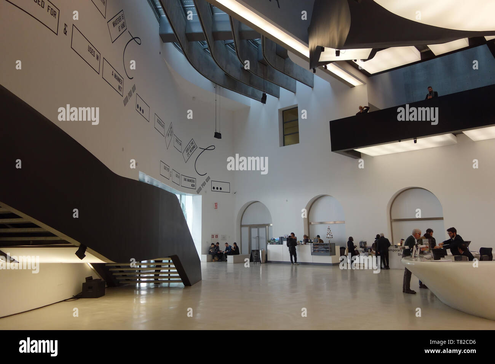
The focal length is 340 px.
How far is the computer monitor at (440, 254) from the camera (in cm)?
543.0
